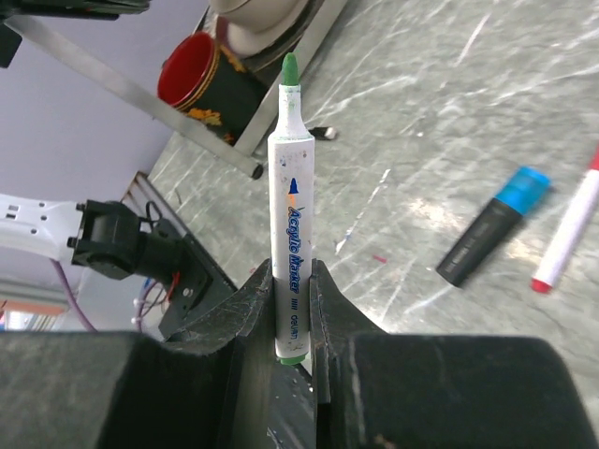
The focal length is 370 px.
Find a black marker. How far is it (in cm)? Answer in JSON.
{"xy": [527, 186], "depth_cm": 27.1}
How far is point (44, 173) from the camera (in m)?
0.664
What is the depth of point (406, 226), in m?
0.341
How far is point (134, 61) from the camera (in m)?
0.670
